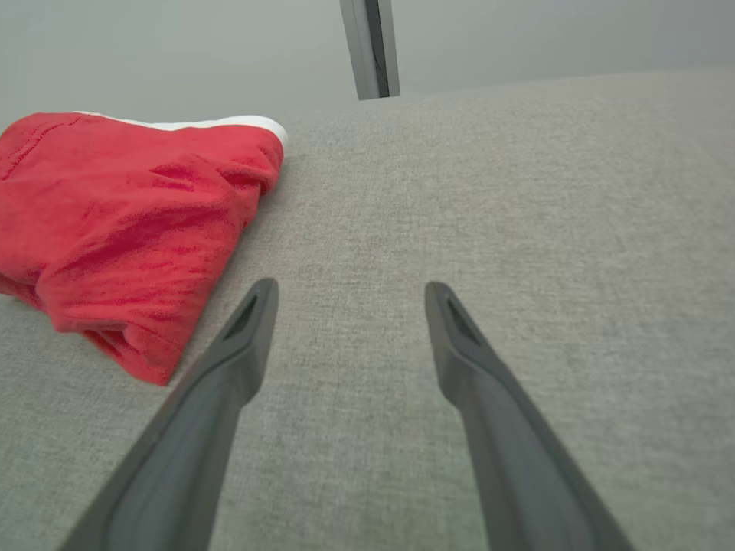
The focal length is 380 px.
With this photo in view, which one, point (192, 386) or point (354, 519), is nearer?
point (192, 386)

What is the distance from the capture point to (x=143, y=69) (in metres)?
0.62

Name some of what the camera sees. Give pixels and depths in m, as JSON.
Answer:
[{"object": "garment", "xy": [89, 222], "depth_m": 0.149}]

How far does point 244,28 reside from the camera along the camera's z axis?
0.56 metres

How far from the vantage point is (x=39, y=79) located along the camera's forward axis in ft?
2.14

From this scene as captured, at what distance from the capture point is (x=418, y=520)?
10.1 cm

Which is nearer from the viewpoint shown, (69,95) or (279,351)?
(279,351)

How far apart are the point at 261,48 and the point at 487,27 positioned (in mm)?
343

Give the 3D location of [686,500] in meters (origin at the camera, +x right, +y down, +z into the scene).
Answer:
(0.081, 0.057, 0.094)

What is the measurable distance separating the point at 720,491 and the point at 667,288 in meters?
0.07

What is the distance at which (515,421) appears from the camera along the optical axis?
0.224ft

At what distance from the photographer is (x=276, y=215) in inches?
8.25

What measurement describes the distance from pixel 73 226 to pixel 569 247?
207 mm

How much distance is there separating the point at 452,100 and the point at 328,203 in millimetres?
161

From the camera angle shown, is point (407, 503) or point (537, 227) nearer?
point (407, 503)

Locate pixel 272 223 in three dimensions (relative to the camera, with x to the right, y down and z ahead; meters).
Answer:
(-0.053, -0.029, 0.204)

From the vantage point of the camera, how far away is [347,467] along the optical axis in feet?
0.37

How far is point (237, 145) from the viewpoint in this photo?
208 mm
